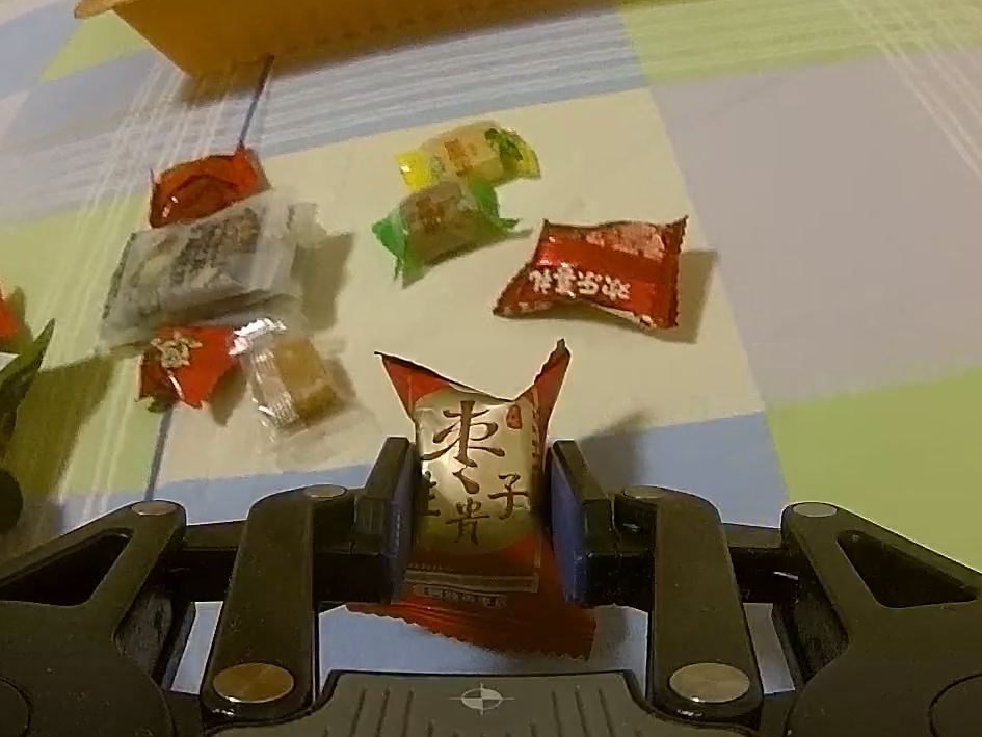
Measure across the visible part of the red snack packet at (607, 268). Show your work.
True span ≈ 4.1 cm
Edge pixels: (528, 261), (677, 275)
Apparent span = √((677 − 528)² + (275 − 261)²) = 150 px
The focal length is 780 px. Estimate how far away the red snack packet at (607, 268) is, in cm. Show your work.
Distance = focal length × true span / apparent span = 780 × 4.1 / 150 = 21.3 cm
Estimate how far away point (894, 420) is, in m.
0.170
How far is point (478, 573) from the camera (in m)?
0.125
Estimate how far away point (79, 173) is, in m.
0.341
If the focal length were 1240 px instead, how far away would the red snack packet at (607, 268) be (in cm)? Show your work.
Distance = focal length × true span / apparent span = 1240 × 4.1 / 150 = 33.9 cm
